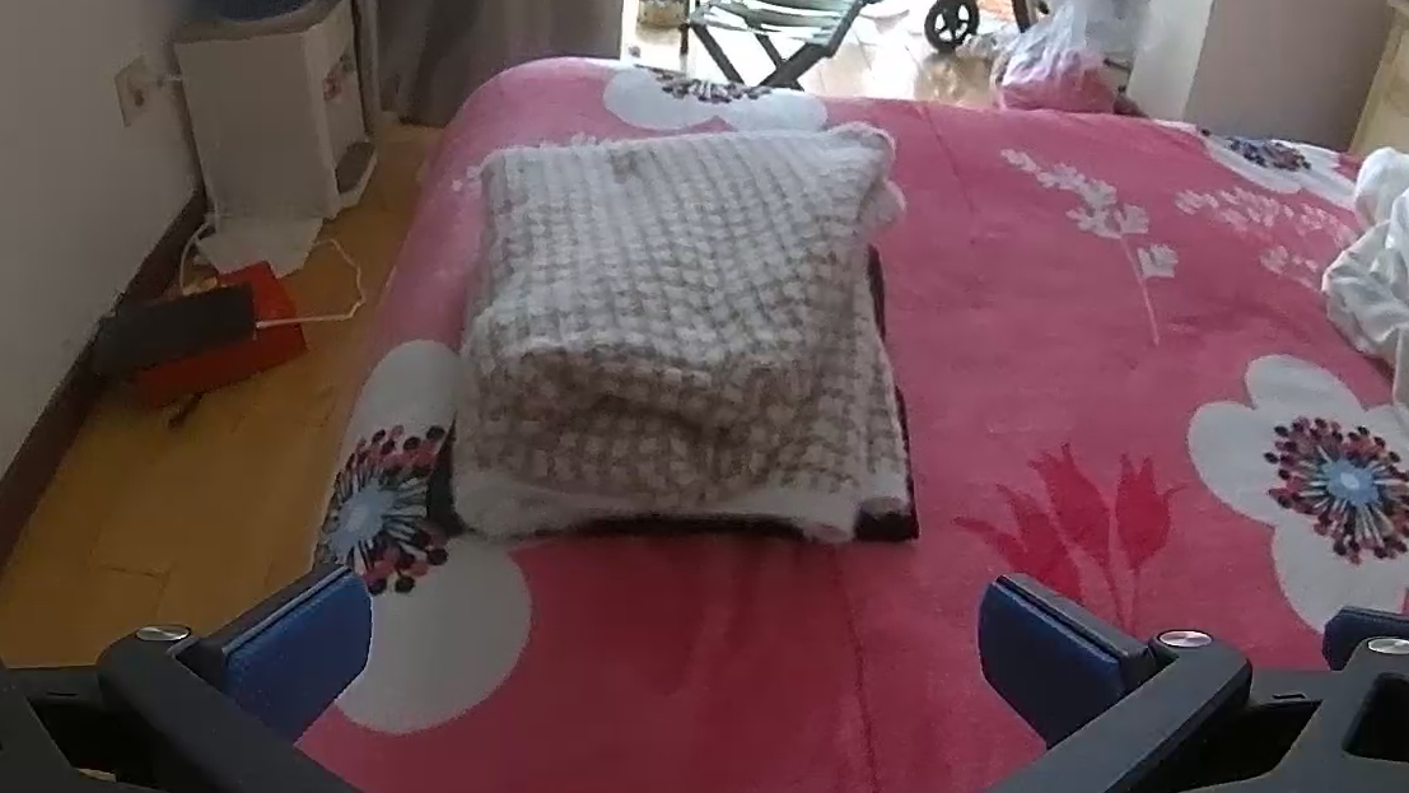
1. How wide must the gripper open to fit around the blanket at [672, 341]?
(A) 15 inches
(B) 8 inches
(C) 58 inches
(D) 30 inches
B
2. How far is the blanket at [672, 341] from me, looking through this camera?
(A) 85 inches
(B) 28 inches
(C) 49 inches
(D) 16 inches
D
